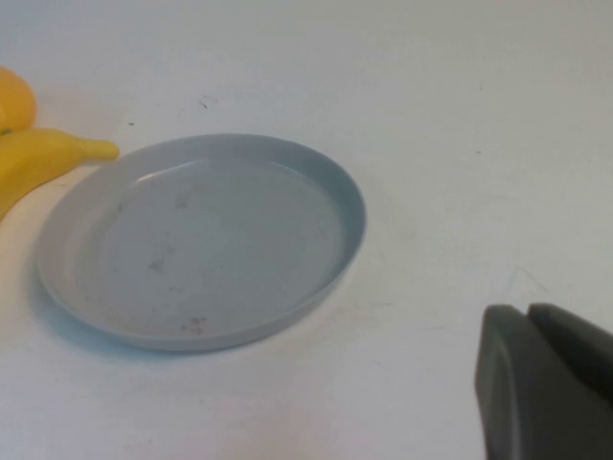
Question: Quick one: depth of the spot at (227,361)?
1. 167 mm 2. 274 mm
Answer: 2.

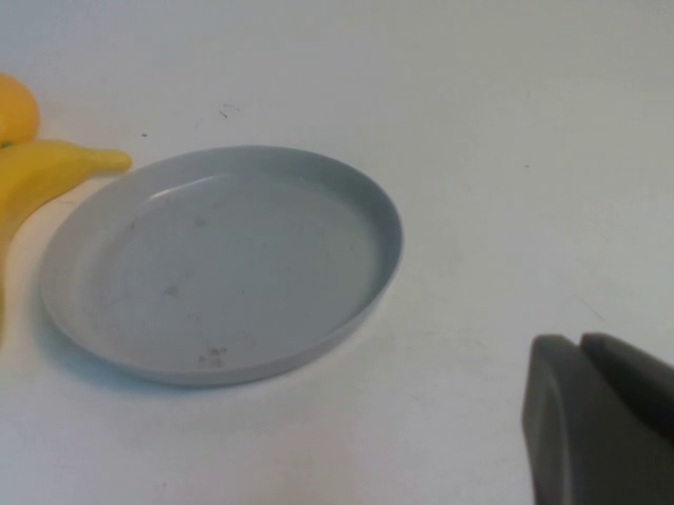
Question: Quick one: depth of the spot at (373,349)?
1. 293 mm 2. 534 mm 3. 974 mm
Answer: 1.

